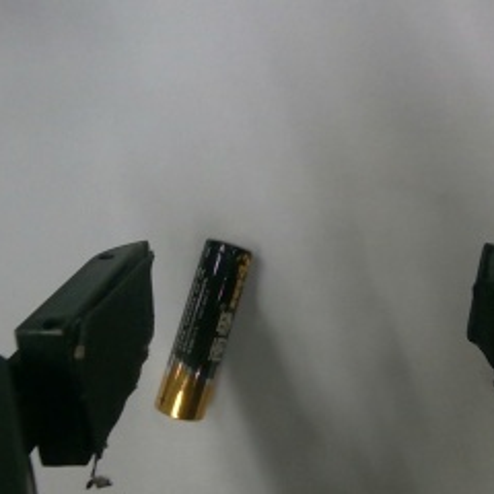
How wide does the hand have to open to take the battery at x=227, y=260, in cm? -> 1.4 cm
